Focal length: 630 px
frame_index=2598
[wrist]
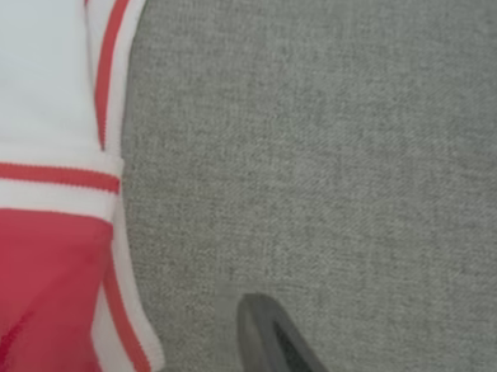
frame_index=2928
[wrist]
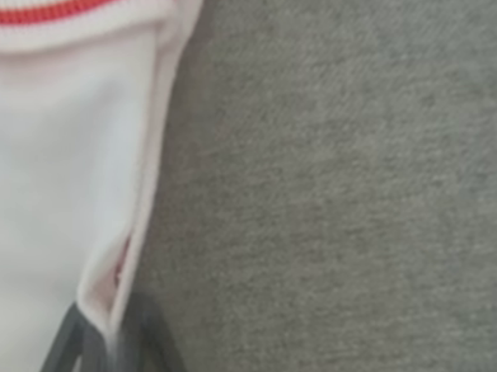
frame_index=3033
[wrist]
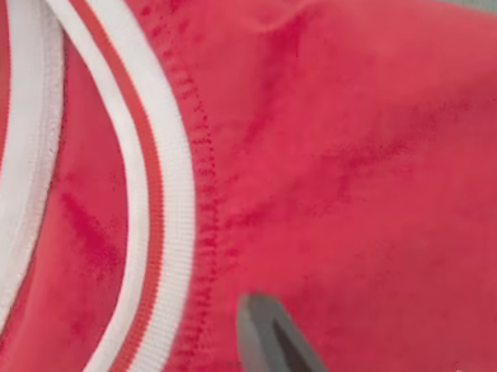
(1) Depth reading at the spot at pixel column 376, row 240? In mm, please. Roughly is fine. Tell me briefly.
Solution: Approximately 144mm.
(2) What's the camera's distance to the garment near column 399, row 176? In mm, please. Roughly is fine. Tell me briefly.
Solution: 148mm or so.
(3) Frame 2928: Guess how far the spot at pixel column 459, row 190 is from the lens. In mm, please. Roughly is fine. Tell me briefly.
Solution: 103mm from the camera.
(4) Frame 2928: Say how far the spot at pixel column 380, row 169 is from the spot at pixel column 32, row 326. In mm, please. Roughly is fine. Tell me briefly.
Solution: About 60mm, straight-line.
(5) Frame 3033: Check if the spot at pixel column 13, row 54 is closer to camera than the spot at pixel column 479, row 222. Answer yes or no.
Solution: No
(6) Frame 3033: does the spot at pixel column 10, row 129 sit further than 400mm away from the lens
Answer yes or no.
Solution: No
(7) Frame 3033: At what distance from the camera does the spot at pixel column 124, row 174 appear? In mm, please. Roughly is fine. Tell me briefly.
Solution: The depth is 160mm.
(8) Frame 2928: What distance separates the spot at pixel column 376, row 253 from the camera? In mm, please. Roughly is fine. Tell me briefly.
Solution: About 101mm from the camera.
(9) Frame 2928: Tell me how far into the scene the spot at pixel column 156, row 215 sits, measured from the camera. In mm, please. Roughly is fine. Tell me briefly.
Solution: It's about 100mm away.
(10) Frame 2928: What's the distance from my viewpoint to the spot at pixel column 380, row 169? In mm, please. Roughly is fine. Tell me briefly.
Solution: Close to 104mm.
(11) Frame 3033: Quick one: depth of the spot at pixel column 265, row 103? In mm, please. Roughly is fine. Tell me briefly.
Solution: Around 158mm.
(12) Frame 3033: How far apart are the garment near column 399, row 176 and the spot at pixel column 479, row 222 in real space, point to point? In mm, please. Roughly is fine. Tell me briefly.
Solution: 19mm or so.
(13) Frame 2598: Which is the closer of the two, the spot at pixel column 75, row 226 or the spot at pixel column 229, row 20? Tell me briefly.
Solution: It's the spot at pixel column 75, row 226.
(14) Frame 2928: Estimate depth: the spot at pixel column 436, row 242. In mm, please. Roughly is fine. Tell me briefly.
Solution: The depth is 101mm.
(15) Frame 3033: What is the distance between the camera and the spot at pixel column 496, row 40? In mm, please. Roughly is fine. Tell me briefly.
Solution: I'd estimate 156mm.
